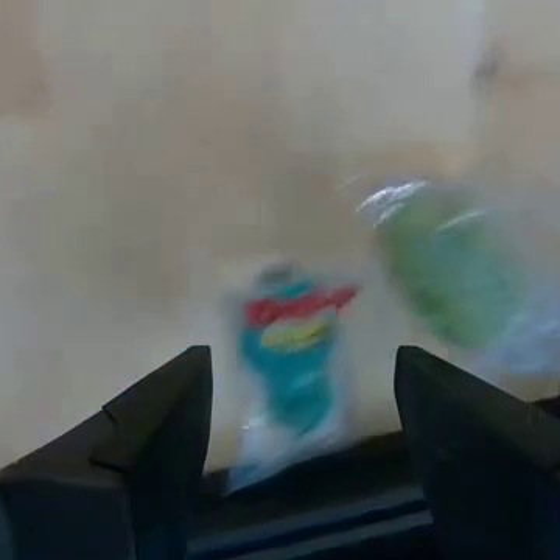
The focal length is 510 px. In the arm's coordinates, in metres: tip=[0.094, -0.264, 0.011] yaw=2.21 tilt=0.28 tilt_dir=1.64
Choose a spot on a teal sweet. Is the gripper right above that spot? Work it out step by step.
Teal sweet: at (293, 350)
Going straight down, the gripper lands at: (279, 309)
Gap right in the picture ≈ 0.004 m
Gap up in the picture ≈ -0.014 m
Picture right, in the arm's axes = (cos(yaw), sin(yaw)) = (cos(2.21), sin(2.21)) = (-0.597, 0.803)
Picture up, in the arm's axes = (-sin(yaw), cos(yaw)) = (-0.803, -0.597)
Move = gap right * picture right + gap up * picture up = 0.004 * (-0.597, 0.803) + (-0.014) * (-0.803, -0.597) = (0.009, 0.012) m
New position = tip + move = (0.094, -0.264) + (0.009, 0.012) = (0.103, -0.252) m
Length of the move = sqrt(0.009^2 + 0.012^2) = 0.015 m
Lined up (within 0.02 m)? 0.015 < 0.02, so yes
